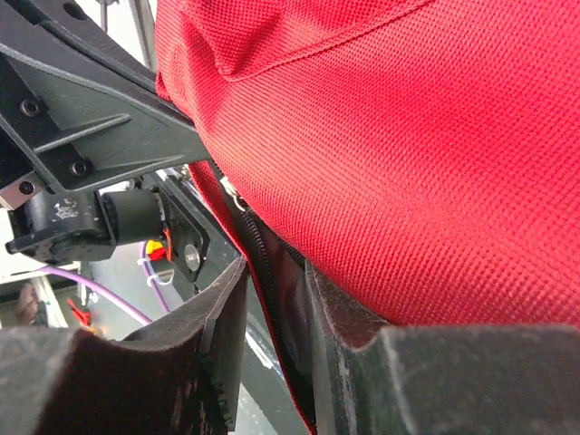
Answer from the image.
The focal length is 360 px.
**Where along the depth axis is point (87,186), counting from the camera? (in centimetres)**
15.9 centimetres

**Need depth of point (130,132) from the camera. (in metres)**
0.143 metres

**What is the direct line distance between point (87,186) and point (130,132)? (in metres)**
0.037 metres

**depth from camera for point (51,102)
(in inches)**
5.7 inches

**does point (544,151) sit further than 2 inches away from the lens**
yes

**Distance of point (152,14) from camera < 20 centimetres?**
no

